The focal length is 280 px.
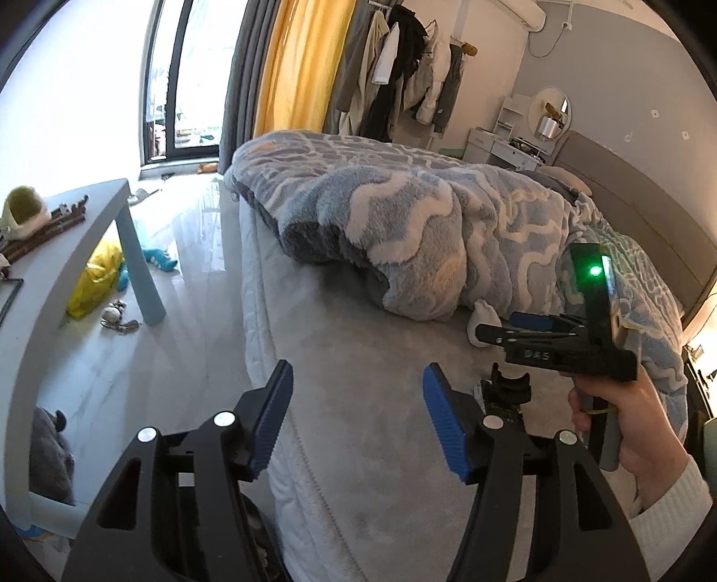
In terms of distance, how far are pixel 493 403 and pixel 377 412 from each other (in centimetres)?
11.9

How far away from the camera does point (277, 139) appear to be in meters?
0.696

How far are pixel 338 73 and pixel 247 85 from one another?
0.558m

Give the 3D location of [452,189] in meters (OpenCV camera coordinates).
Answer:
(0.104, -0.116, 0.270)

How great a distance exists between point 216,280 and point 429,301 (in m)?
0.852

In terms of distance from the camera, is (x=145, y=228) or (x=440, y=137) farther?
(x=440, y=137)

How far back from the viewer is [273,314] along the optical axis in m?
0.309

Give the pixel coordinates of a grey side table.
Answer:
[58, 268]

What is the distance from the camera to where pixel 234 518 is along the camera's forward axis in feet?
0.136

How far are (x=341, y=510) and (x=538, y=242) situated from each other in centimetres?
42.0

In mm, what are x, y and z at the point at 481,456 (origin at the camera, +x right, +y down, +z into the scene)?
(37, 47, 65)

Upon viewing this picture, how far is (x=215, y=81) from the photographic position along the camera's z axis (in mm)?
1319

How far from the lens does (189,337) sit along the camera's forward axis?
0.706 meters

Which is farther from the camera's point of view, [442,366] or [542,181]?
[542,181]

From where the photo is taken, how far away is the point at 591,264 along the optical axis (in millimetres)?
151

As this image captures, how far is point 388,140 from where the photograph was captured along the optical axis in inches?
65.19

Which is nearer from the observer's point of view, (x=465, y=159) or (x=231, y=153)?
(x=231, y=153)

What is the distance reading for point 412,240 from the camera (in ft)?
0.752

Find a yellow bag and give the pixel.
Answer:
[93,281]
